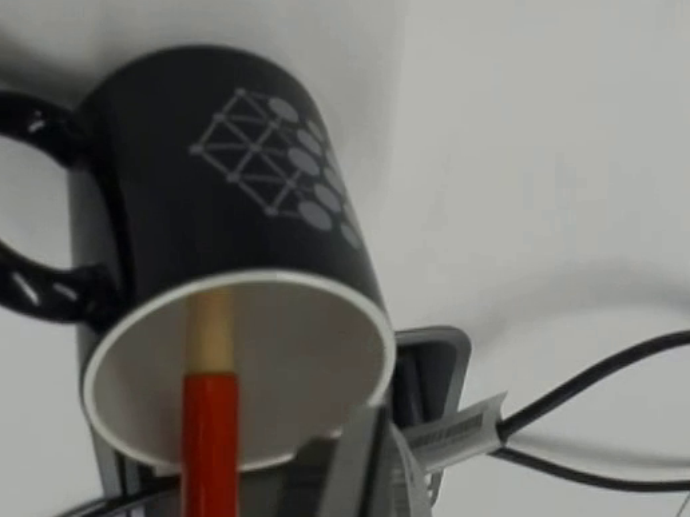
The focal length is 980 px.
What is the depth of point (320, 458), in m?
0.142
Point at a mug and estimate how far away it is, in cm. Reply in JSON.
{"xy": [193, 148], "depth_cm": 26.4}
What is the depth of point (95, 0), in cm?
27.2
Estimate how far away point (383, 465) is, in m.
0.140
